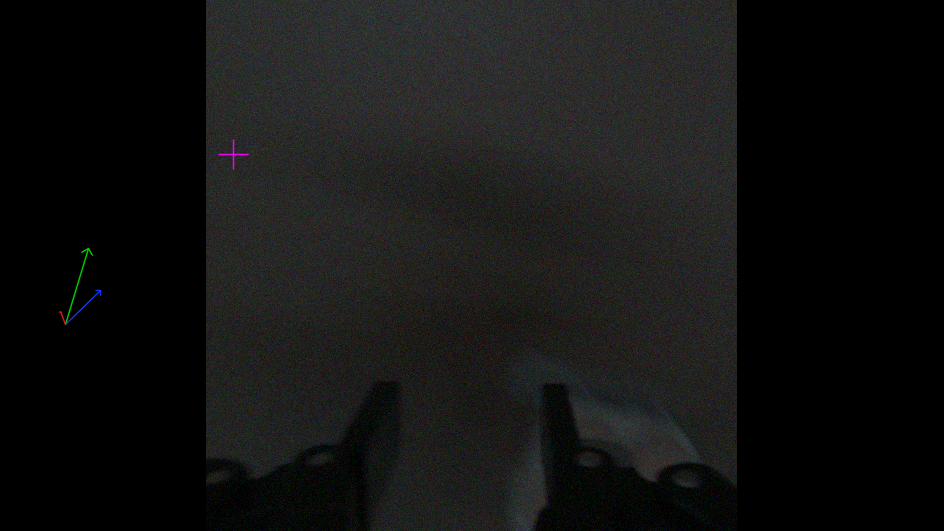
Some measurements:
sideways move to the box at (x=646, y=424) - Right: 102mm
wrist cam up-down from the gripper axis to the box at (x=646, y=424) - Down: 93mm
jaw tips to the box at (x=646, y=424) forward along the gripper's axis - 178mm
